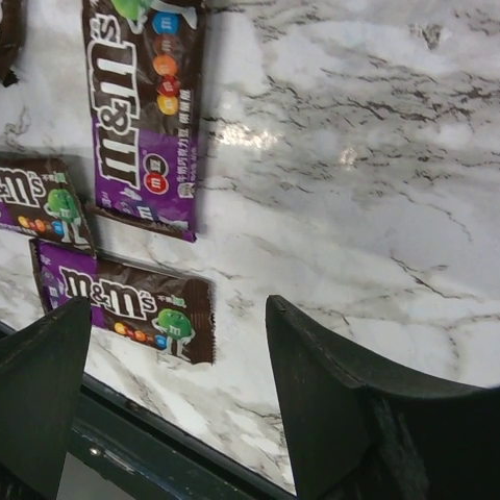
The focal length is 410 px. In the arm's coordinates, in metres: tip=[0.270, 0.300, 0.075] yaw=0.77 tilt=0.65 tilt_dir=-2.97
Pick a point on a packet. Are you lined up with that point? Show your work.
Packet: at (156, 309)
Spot straight below the gripper: (248, 238)
Gap right in the picture: about -0.051 m
Gap up in the picture: about -0.057 m
Picture right, in the arm's axes = (cos(yaw), sin(yaw)) = (cos(0.77), sin(0.77)) = (0.718, 0.696)
Picture up, in the arm's axes = (-sin(yaw), cos(yaw)) = (-0.696, 0.718)
Move = gap right * picture right + gap up * picture up = -0.051 * (0.718, 0.696) + (-0.057) * (-0.696, 0.718) = (0.003, -0.076) m
Target = tip + move = (0.270, 0.300) + (0.003, -0.076) = (0.273, 0.224) m
Length of the move = sqrt(0.003^2 + (-0.076)^2) = 0.076 m
Lined up (within 0.02 m)? 0.076 >= 0.02, so no
